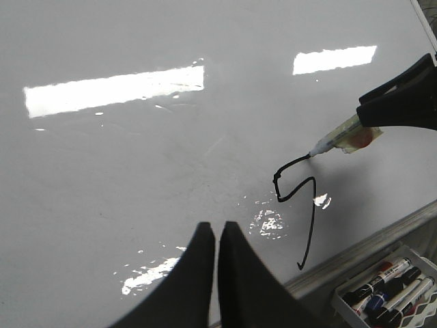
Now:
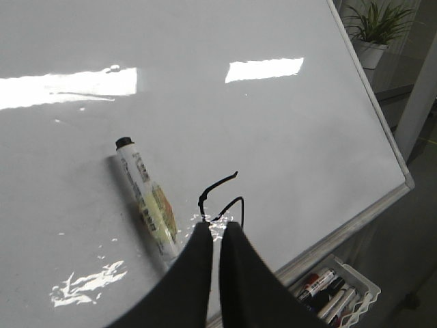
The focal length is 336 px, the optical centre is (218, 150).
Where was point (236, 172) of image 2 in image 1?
[308, 154]
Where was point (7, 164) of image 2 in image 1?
[123, 140]
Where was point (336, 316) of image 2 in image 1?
[410, 303]
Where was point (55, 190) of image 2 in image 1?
[158, 162]
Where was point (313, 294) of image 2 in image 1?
[386, 281]
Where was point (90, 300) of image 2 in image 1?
hidden
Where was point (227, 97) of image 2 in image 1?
[299, 84]
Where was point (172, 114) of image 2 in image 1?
[249, 100]
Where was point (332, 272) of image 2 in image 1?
[407, 261]
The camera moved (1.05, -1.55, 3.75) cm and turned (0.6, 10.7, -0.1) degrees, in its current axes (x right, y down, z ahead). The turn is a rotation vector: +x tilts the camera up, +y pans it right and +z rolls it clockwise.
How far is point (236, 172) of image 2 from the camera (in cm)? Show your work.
Match in image 1: (308, 154)
Lens distortion: small
Corrected for the turn = (308, 154) rotated by (-0.6, -10.7, 0.1) degrees = (243, 157)
Shift in y = 157 − 172 = -15 px
Pixels from centre = 157 − 150 = 7 px
Depth = (focal length × move down − pixels from centre × move ahead) / shift = (336 × (-1.55) − 7 × 3.75) / (-15) = (-520.8 − 26.25) / (-15) = -547.05 / (-15) = 36.5 cm
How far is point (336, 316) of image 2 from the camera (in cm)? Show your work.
Match in image 1: (410, 303)
Lens distortion: small
Corrected for the turn = (410, 303) rotated by (-0.6, -10.7, 0.1) degrees = (334, 295)
Shift in y = 295 − 316 = -21 px
Pixels from centre = 295 − 150 = 145 px
Depth = (focal length × move down − pixels from centre × move ahead) / shift = (336 × (-1.55) − 145 × 3.75) / (-21) = (-520.8 − 543.75) / (-21) = -1064.55 / (-21) = 50.7 cm
